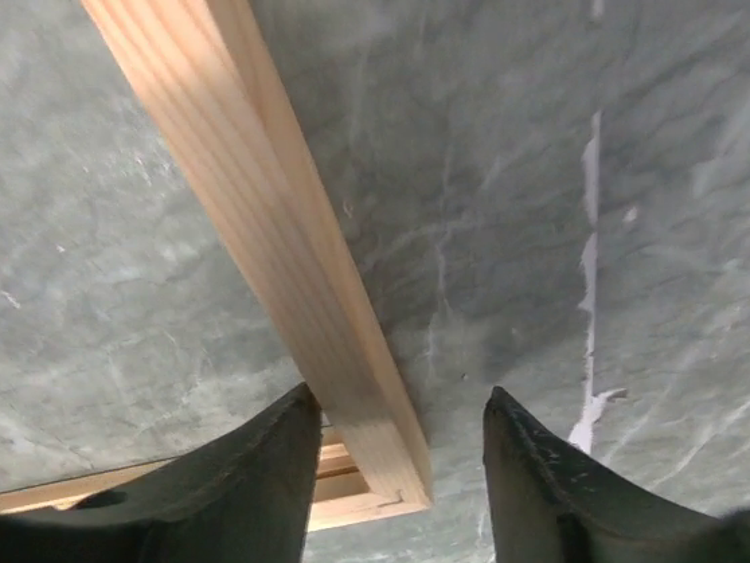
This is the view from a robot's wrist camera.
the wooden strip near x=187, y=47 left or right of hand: left
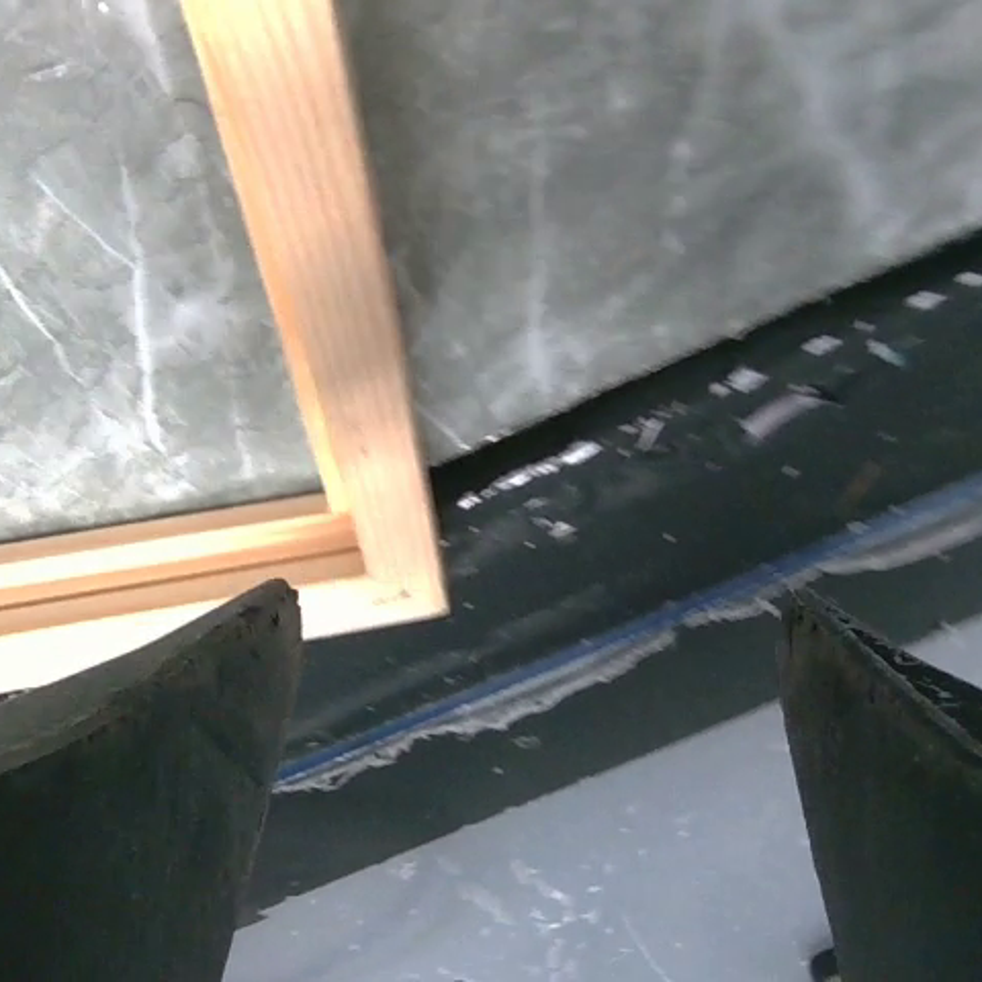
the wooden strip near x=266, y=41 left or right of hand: left
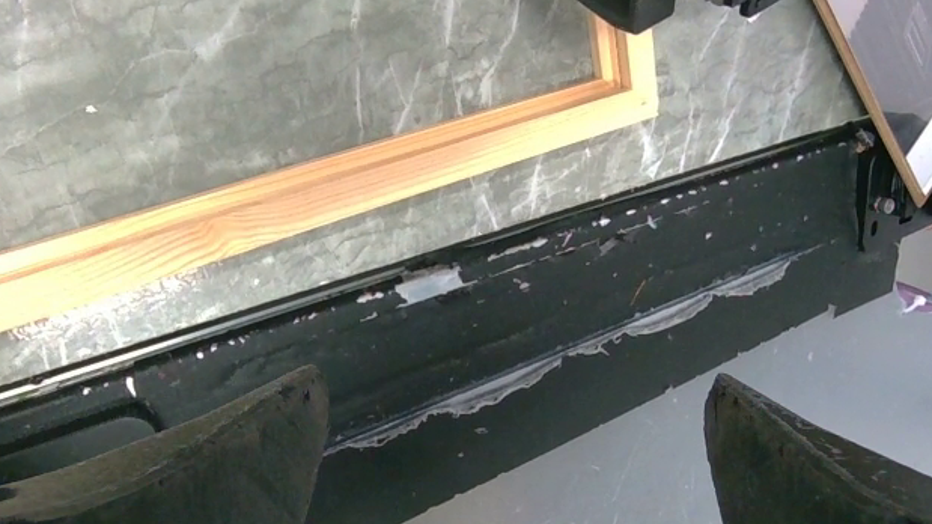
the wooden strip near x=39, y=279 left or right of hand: left
